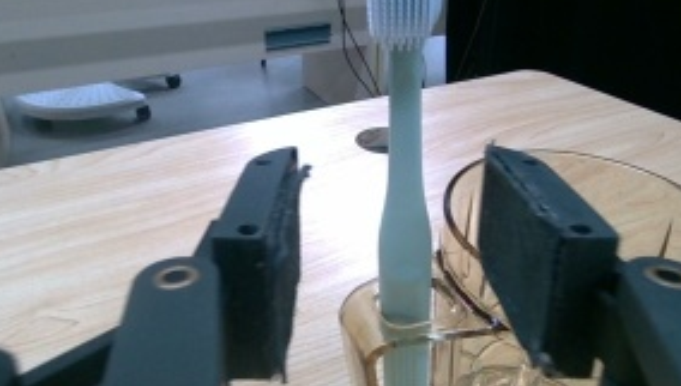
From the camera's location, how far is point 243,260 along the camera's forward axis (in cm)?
7.3

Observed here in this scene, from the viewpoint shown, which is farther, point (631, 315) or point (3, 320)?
point (3, 320)

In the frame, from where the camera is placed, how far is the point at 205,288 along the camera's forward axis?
0.07 m

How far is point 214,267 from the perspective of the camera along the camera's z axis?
7.2cm

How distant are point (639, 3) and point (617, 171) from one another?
124.1cm

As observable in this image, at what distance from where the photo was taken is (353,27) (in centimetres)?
154.8

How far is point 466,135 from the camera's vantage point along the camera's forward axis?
1.385ft

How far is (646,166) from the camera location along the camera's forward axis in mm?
376

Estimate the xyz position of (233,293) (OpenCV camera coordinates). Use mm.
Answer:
(-15, 14, 75)

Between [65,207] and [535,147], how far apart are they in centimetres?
33.8

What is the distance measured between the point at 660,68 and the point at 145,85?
183.4 centimetres

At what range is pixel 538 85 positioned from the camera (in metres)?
0.52

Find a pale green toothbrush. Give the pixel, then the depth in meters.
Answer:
(404, 171), 0.107 meters

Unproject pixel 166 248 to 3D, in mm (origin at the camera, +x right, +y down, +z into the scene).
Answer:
(-98, 31, 294)

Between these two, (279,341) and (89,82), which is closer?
(279,341)

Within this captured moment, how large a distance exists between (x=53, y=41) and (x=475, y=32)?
1072 mm

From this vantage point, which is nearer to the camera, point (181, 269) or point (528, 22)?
point (181, 269)

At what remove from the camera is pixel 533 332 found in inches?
3.19
